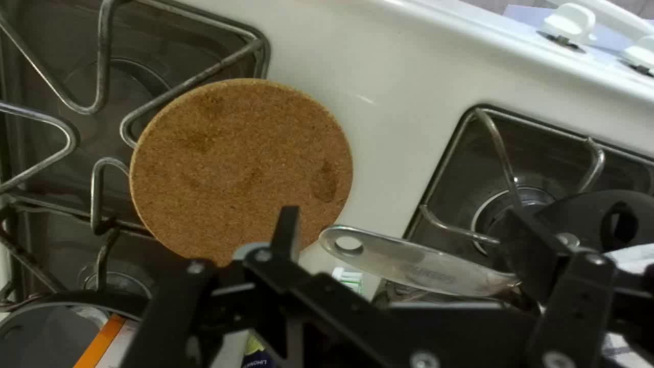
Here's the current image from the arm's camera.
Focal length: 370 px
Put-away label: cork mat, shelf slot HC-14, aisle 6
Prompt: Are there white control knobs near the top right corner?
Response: Yes, there are white knobs near the top right corner.

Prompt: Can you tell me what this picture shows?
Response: A black gripper is over a white gas stove with metal grates, a round brown cork mat and a metal handle with a hole in its end.

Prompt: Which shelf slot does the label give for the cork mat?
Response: The label gives shelf slot HC-14.

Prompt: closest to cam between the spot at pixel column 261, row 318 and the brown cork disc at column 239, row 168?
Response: The spot at pixel column 261, row 318.

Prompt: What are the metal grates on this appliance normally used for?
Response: Holding pots over the burners

